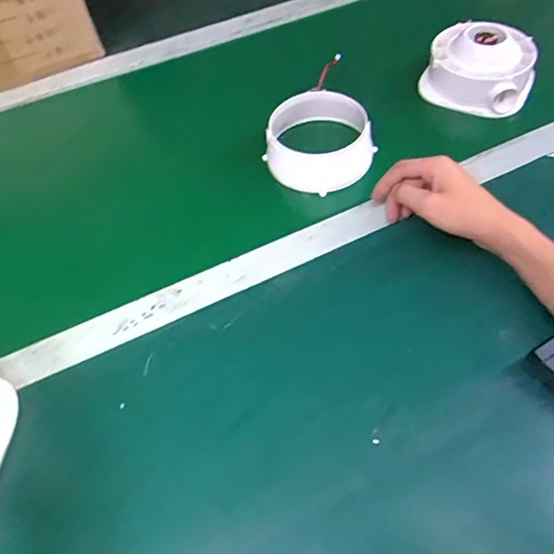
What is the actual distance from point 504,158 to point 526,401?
0.949ft

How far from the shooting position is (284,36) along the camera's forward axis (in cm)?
74.3

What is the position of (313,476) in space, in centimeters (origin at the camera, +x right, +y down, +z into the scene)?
(3.1, 16.0, 41.1)

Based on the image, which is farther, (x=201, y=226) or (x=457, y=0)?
(x=457, y=0)

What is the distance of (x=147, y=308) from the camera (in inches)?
19.24

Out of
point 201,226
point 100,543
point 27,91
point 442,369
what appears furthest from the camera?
point 201,226

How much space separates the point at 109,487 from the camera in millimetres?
412

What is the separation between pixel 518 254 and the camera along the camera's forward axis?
1.387ft

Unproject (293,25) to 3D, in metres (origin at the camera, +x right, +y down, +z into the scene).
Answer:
(0.027, -0.390, 0.737)

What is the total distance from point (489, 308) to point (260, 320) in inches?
8.27

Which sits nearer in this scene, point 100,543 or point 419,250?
point 100,543

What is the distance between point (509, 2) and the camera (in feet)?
3.325

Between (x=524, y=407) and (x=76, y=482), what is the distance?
14.33 inches

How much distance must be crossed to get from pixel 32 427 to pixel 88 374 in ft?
0.183

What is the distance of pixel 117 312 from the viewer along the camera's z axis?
0.490 m

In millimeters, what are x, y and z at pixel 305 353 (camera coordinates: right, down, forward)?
(27, 68, 455)

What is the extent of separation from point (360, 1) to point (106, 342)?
2.109 feet

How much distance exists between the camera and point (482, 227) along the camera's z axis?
1.418 ft

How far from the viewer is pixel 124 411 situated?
438mm

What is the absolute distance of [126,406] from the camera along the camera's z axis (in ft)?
1.443

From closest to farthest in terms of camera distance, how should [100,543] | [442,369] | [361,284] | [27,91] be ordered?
[100,543] < [442,369] < [361,284] < [27,91]

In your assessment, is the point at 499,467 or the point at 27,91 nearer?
the point at 499,467

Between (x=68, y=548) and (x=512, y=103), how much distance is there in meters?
0.639
